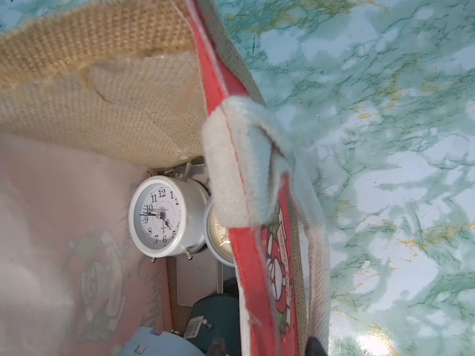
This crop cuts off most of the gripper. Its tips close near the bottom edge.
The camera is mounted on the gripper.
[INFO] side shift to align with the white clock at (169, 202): 95 mm to the left
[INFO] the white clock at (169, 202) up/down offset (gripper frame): 34 mm down
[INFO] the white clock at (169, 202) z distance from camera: 283 mm
